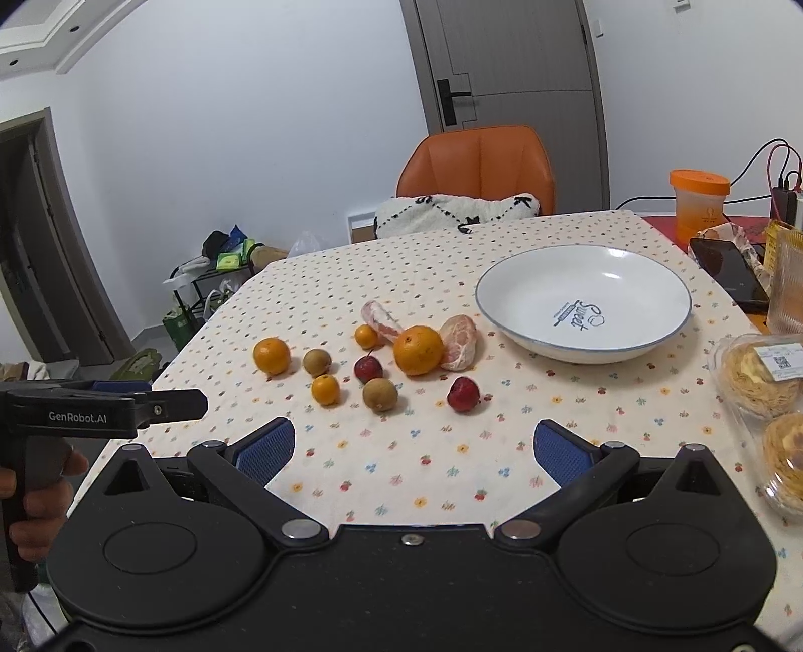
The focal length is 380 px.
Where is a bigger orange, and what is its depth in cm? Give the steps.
Location: (419, 347)
Opposite edges: (395, 359), (441, 341)
Apparent size = √((441 - 395)² + (359 - 341)²) = 49 px
Real size ≈ 4.1 cm
Distance = focal length · real size / apparent size = 380 · 4.1 / 49 = 31.8 cm
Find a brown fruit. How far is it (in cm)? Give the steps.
Location: (380, 394)
Opposite edges: (363, 395), (397, 395)
Apparent size = 397 - 363 = 34 px
Real size ≈ 2.6 cm
Distance = focal length · real size / apparent size = 380 · 2.6 / 34 = 29.1 cm
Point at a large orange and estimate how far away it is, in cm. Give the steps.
Location: (271, 354)
Opposite edges: (266, 338), (278, 374)
Apparent size = √((278 - 266)² + (374 - 338)²) = 38 px
Real size ≈ 3.8 cm
Distance = focal length · real size / apparent size = 380 · 3.8 / 38 = 38.0 cm
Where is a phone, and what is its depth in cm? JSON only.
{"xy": [720, 259], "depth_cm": 34.8}
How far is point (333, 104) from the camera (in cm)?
156.0
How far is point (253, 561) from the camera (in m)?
0.04
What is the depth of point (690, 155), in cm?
87.7
